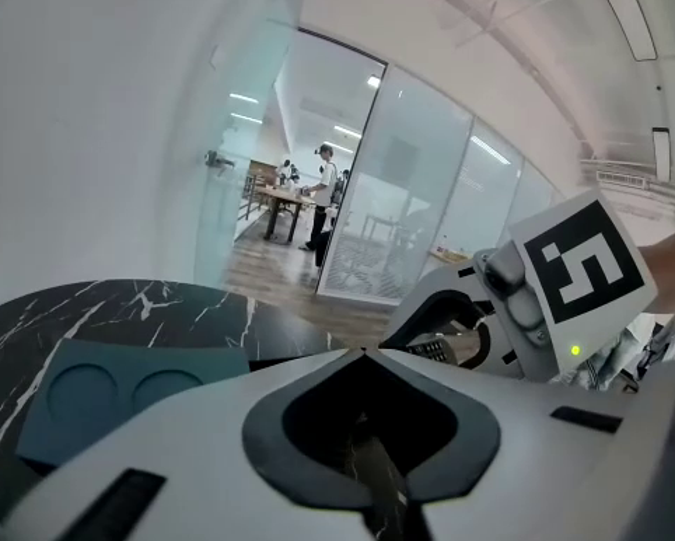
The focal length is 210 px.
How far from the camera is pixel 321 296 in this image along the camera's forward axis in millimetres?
2332

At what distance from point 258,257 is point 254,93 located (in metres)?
1.97

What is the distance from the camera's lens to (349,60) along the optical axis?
1427mm

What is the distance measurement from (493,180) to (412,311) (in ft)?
9.08

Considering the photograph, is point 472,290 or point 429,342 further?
point 429,342

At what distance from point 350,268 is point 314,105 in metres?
1.74

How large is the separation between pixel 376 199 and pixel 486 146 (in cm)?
150.2

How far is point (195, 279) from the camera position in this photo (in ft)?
3.65

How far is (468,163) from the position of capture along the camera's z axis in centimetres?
186.2

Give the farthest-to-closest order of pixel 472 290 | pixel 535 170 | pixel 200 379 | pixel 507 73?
1. pixel 535 170
2. pixel 507 73
3. pixel 200 379
4. pixel 472 290

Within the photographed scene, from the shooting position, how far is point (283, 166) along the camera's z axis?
247.6 centimetres

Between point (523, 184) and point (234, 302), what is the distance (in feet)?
10.94

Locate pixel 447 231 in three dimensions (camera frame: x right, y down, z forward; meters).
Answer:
(1.255, -0.423, 2.180)

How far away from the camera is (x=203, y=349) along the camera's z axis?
247 mm

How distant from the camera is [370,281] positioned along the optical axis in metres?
2.34

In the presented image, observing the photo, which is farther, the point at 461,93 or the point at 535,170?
the point at 535,170

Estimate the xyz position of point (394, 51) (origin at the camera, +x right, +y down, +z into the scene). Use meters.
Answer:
(0.482, -2.034, 1.300)

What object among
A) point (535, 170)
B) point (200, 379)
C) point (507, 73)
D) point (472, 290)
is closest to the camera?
point (472, 290)

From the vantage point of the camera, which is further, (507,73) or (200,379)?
(507,73)

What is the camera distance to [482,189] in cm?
200.9

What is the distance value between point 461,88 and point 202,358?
276.2 cm

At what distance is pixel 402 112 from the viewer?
1.60 meters

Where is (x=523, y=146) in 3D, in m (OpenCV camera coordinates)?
(2.391, -1.557, 1.824)
